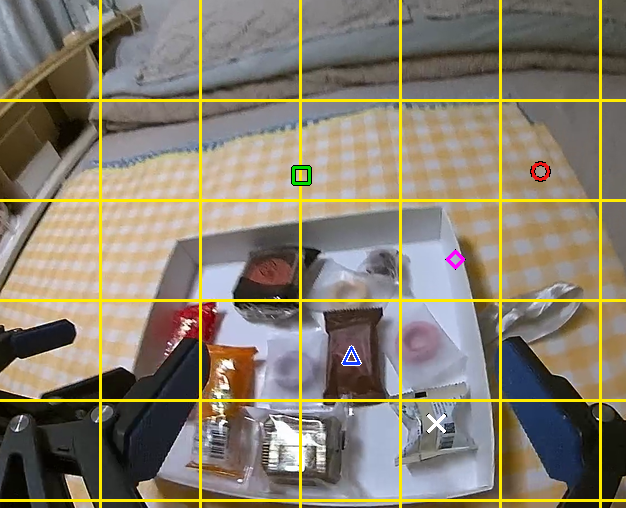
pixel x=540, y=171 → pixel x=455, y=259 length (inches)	8
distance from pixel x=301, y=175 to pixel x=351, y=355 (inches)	11
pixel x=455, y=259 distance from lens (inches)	11
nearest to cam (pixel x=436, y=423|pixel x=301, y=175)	pixel x=436, y=423
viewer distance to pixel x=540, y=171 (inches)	14
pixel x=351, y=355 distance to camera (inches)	11
